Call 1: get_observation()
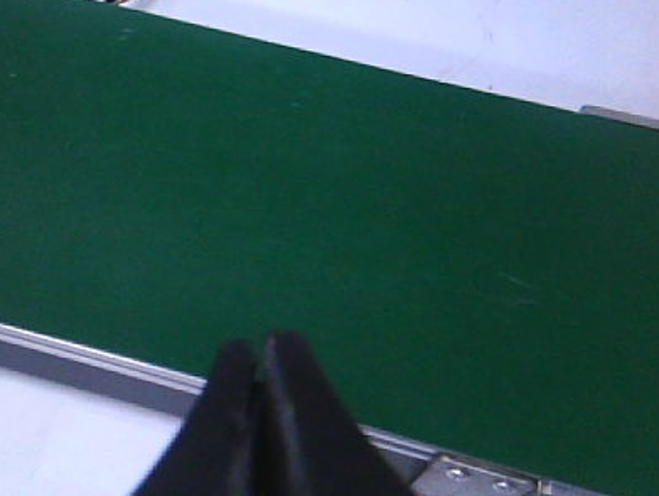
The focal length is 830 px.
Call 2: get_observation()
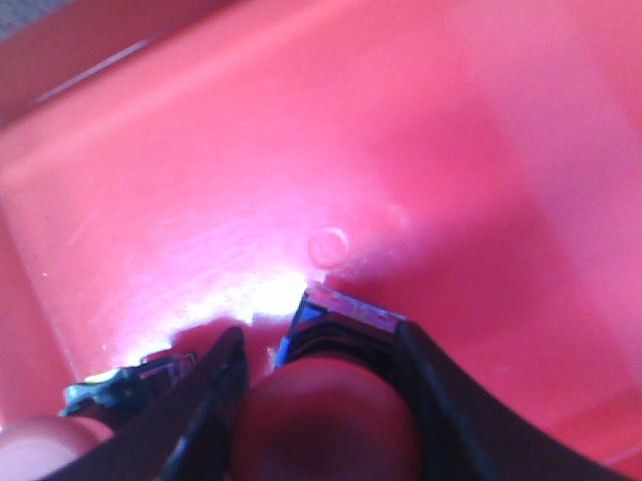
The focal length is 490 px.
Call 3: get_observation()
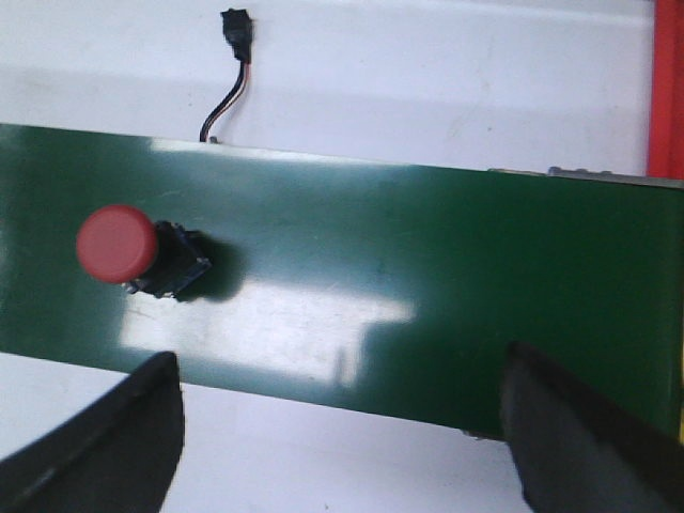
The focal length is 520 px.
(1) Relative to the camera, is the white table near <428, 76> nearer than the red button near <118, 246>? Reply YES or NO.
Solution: NO
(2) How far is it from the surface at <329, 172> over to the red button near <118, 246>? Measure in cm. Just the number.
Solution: 13.0
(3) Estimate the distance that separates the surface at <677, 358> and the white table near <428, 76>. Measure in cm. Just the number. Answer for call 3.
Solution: 24.4
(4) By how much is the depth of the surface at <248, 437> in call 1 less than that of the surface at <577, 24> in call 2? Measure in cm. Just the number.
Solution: 9.1
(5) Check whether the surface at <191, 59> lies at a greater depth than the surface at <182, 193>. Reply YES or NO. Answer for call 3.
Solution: YES
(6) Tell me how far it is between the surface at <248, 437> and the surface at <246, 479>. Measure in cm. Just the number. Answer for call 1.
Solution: 0.6
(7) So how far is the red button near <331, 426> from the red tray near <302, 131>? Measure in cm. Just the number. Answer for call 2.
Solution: 12.6
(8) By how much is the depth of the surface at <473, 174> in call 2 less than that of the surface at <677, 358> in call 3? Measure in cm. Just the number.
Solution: 10.0
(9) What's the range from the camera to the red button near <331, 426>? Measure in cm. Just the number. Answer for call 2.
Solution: 8.4
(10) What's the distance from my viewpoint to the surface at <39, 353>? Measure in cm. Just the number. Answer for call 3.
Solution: 31.9
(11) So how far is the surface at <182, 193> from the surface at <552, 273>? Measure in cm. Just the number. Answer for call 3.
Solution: 22.1
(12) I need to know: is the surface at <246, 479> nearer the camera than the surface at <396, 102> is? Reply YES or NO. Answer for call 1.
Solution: YES
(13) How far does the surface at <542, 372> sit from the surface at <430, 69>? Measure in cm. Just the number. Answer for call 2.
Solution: 11.5
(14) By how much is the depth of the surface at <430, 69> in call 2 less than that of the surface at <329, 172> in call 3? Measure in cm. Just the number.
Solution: 13.2
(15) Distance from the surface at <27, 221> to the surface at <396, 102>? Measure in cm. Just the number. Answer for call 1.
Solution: 15.4
